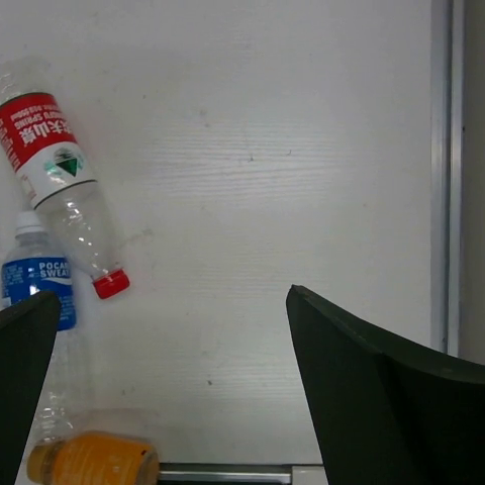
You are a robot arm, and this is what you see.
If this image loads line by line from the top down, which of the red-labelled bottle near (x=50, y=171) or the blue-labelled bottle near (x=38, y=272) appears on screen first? The red-labelled bottle
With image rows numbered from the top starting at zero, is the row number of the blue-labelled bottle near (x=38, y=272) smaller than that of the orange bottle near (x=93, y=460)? Yes
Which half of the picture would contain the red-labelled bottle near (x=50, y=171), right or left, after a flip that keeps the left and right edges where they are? Left
